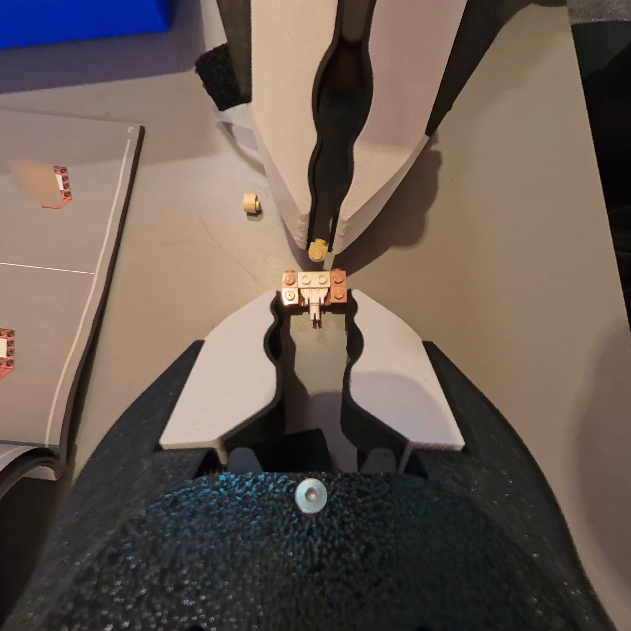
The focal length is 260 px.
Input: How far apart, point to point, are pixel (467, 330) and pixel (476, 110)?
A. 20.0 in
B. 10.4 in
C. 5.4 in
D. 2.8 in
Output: C
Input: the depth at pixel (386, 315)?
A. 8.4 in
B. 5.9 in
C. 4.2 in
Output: C
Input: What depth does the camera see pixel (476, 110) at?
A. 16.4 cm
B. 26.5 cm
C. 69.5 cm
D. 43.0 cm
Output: A
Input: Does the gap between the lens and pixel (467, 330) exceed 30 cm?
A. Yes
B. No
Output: B
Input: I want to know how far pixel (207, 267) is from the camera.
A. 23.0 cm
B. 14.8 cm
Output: B
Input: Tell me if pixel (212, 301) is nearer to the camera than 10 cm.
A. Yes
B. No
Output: B
